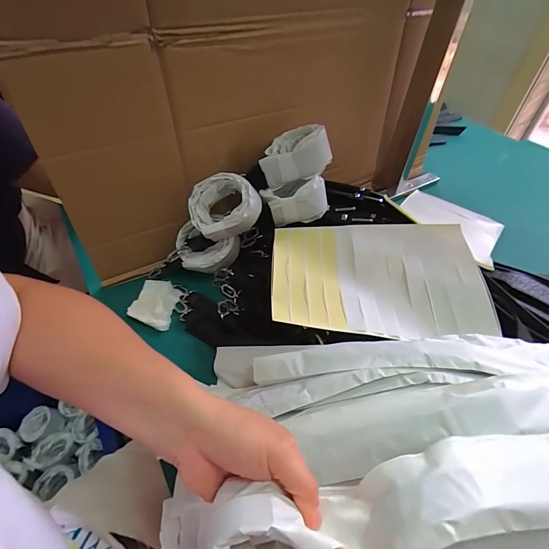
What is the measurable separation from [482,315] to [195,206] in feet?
1.329

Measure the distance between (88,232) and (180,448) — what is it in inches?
14.56

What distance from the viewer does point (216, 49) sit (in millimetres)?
426

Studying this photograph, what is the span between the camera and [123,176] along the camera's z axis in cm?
46.2

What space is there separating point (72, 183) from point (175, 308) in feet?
0.694

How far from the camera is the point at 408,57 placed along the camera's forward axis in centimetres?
59.3

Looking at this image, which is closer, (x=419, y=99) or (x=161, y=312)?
(x=161, y=312)

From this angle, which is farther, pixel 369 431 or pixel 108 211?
pixel 108 211

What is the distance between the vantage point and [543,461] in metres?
0.238

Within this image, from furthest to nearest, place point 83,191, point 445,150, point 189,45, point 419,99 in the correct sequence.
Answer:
point 445,150 > point 419,99 > point 83,191 > point 189,45

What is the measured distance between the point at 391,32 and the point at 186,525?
0.718 meters

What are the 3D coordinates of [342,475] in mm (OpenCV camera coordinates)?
(56, 164, 271)

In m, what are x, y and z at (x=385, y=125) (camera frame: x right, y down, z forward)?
(0.226, -0.305, 0.677)

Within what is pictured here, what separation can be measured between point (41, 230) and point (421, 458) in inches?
35.04

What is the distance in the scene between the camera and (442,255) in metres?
0.459

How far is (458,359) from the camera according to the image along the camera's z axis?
325 mm

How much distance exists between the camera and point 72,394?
265 mm

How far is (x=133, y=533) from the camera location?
0.411 metres

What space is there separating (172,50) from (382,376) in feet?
1.475

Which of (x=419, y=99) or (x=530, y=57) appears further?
(x=530, y=57)

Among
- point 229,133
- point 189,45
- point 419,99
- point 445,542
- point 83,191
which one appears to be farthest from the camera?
point 419,99

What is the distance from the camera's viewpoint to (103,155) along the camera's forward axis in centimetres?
42.1

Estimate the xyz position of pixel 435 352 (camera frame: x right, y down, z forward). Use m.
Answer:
(0.165, 0.080, 0.338)
